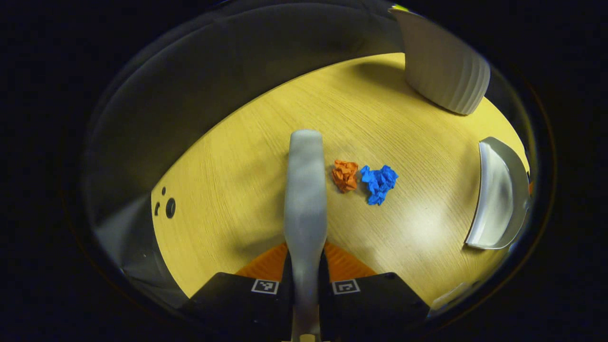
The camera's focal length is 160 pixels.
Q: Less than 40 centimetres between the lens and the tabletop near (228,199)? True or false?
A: True.
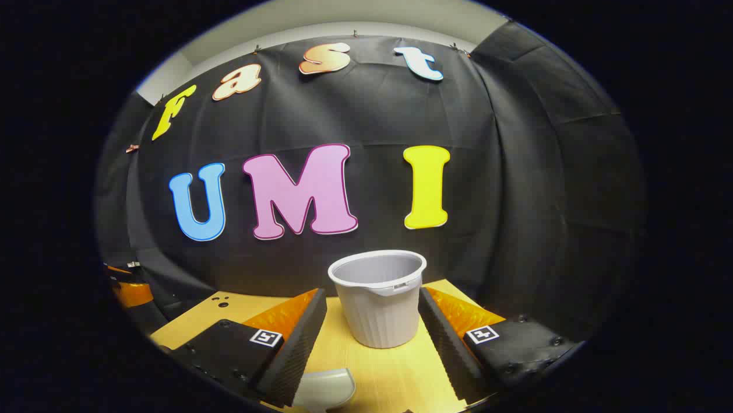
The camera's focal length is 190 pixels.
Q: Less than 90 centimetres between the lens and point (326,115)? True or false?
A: True.
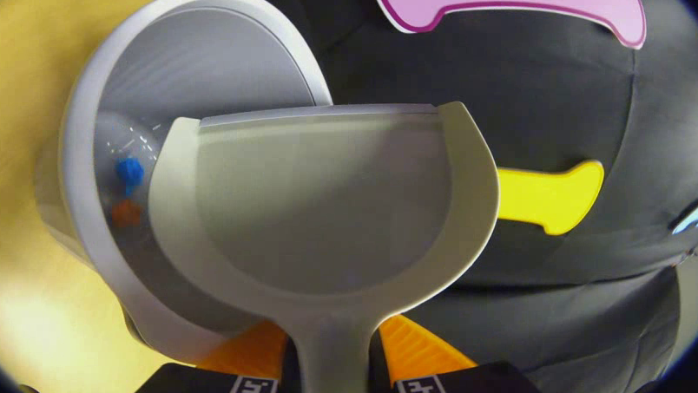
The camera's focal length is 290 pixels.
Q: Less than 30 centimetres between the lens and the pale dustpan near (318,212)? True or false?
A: True.
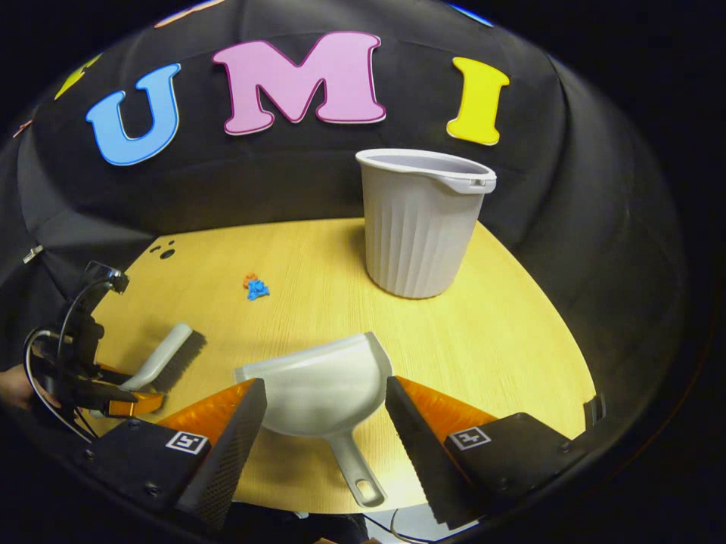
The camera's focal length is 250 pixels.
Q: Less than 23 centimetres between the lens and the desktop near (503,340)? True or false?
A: False.
